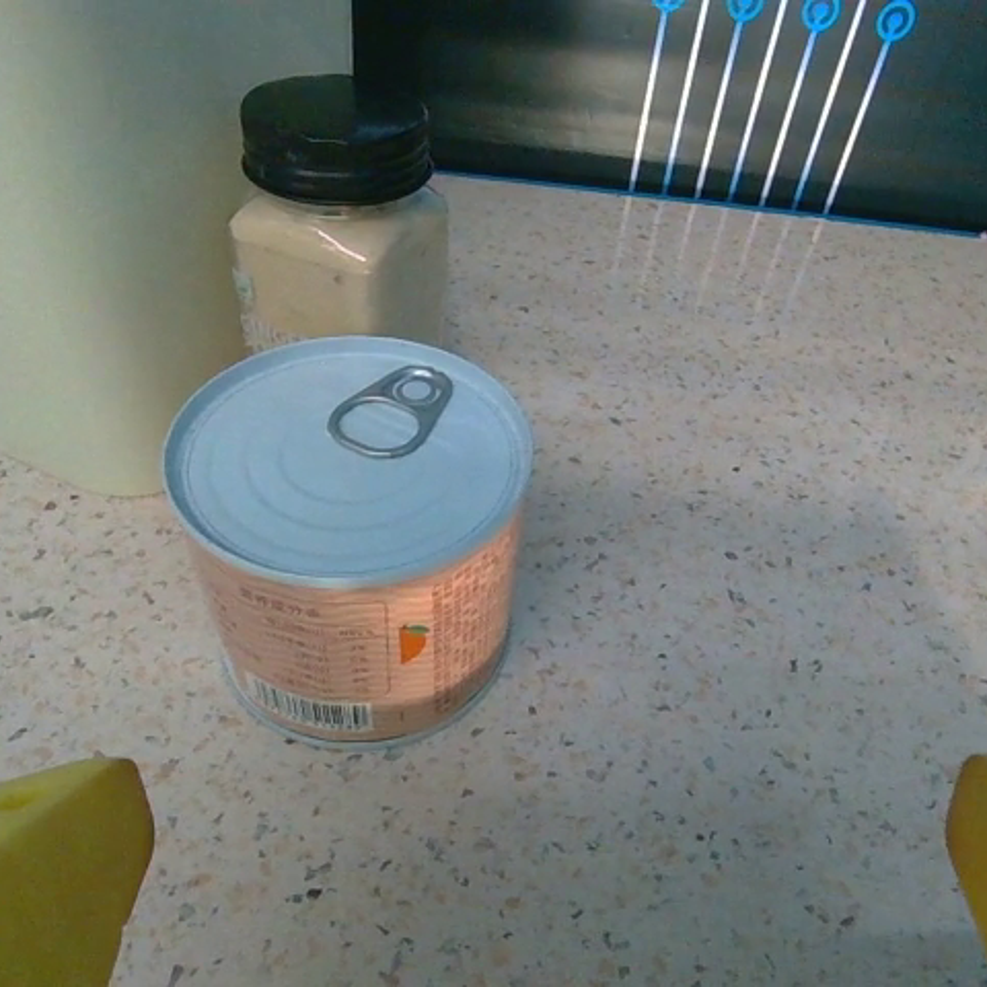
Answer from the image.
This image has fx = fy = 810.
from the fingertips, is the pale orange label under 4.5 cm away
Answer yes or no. no
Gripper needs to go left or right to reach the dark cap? left
